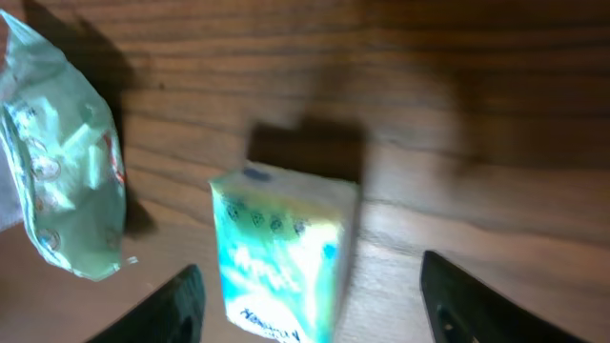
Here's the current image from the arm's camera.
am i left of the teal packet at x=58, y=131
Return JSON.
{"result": false}
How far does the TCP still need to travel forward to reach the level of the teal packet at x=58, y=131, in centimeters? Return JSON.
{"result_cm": 4.2}
